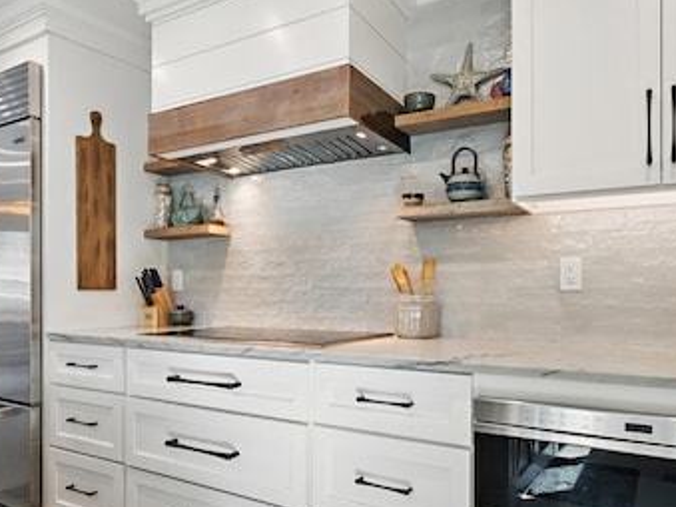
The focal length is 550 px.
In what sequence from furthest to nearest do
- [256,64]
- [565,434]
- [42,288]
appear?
[42,288], [256,64], [565,434]

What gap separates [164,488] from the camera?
6.93 ft

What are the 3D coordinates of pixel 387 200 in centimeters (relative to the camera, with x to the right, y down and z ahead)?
(23, -22, 241)

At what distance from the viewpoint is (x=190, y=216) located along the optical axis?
3.00 metres

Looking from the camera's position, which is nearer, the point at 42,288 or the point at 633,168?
the point at 633,168

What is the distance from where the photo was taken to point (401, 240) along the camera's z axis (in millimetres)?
2357

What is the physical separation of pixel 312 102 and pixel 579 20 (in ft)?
3.03

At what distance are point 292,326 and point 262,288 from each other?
0.26 meters

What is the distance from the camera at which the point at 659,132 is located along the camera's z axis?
1.50 meters

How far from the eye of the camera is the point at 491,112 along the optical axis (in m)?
1.99

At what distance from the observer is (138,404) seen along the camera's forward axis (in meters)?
2.21

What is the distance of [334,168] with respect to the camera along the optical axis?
101 inches

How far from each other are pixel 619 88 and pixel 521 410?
96cm

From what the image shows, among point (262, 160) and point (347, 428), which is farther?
point (262, 160)

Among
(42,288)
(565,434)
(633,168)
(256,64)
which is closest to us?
(565,434)

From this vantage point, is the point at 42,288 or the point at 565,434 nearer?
the point at 565,434

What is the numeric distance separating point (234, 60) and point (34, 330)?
153 centimetres

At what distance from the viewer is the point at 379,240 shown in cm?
242

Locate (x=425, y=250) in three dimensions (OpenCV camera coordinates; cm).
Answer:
(37, -1, 229)

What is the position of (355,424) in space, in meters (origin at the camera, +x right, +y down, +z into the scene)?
(0.06, 0.52, 1.64)

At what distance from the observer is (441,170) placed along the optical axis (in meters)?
2.29

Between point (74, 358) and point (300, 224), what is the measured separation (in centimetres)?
115

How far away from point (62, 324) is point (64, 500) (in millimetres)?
790
